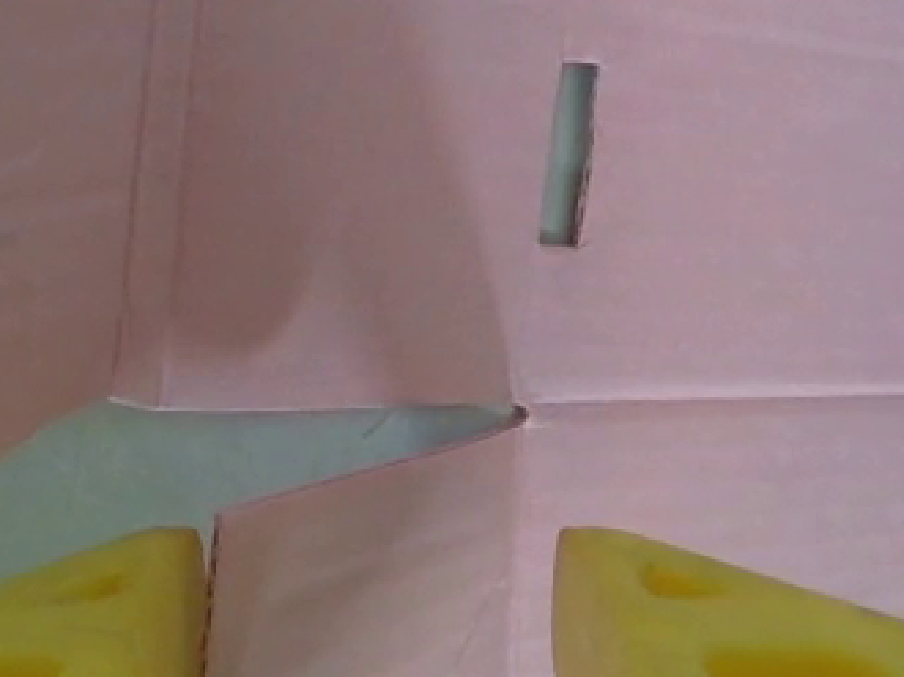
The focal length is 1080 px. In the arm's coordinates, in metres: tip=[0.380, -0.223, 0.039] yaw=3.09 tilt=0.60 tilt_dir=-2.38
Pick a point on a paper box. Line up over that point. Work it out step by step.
Paper box: at (360, 618)
Spot straight below the gripper: (324, 542)
Gap right in the picture: about 0.004 m
Gap up in the picture: about -0.009 m
Picture right, in the arm's axes = (cos(yaw), sin(yaw)) = (cos(3.09), sin(3.09)) = (-0.999, 0.052)
Picture up, in the arm's axes = (-sin(yaw), cos(yaw)) = (-0.052, -0.999)
Move = gap right * picture right + gap up * picture up = 0.004 * (-0.999, 0.052) + (-0.009) * (-0.052, -0.999) = (-0.004, 0.009) m
New position = tip + move = (0.380, -0.223) + (-0.004, 0.009) = (0.376, -0.214) m
Distance to move = sqrt((-0.004)^2 + 0.009^2) = 0.010 m
Lined up before moving (within 0.02 m)? 0.010 < 0.02, so yes
